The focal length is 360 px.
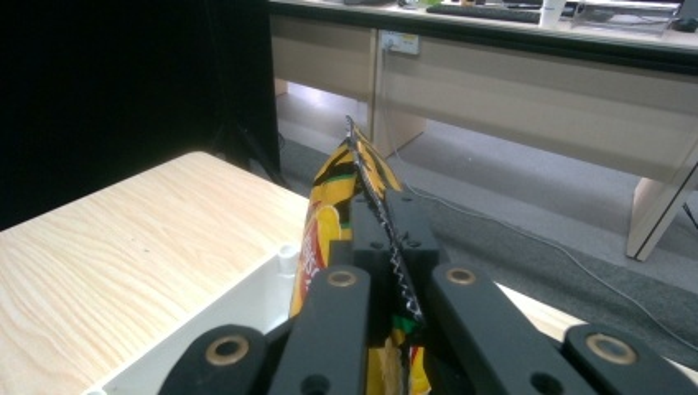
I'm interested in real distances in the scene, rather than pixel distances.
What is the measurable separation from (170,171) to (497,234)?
4.205 ft

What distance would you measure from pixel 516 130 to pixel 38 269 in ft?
4.767

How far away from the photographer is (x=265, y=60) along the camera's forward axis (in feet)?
4.196

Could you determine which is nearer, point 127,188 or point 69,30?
point 127,188

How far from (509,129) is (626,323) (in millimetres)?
773

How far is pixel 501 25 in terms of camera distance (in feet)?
2.779

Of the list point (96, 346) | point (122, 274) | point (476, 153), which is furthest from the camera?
point (476, 153)

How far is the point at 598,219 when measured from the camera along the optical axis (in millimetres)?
1568

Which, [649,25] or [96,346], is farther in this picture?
[649,25]

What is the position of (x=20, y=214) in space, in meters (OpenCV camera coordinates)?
(-1.022, 0.051, 1.105)

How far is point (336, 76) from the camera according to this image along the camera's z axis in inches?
68.93

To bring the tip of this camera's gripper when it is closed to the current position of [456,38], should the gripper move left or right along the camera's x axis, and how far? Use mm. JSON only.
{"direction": "right", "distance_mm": 264}

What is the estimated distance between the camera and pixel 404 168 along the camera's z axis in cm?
188.4

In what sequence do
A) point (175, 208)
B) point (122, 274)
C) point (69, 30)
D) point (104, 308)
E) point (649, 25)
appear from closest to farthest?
1. point (104, 308)
2. point (122, 274)
3. point (175, 208)
4. point (69, 30)
5. point (649, 25)

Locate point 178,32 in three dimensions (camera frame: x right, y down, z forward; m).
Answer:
(-0.610, -0.596, 1.272)

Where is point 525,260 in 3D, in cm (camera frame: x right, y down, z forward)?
(67.6, 23.9, 135.9)

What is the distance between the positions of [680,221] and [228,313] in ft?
6.616

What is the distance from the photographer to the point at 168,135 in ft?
4.548

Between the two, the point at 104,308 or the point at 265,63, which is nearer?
the point at 104,308

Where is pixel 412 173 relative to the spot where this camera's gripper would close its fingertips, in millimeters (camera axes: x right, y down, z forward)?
(318, -134, 1733)

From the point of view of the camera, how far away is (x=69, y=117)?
3.642ft

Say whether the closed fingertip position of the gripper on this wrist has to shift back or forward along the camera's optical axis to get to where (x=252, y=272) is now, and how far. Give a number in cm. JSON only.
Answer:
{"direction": "forward", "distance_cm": 19.6}

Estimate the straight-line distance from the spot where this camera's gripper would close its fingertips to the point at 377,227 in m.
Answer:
0.022

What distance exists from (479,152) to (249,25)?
4.605ft

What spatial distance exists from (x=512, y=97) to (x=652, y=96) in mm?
409

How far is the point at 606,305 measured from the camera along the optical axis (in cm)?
120.3

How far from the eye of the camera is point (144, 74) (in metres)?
1.235
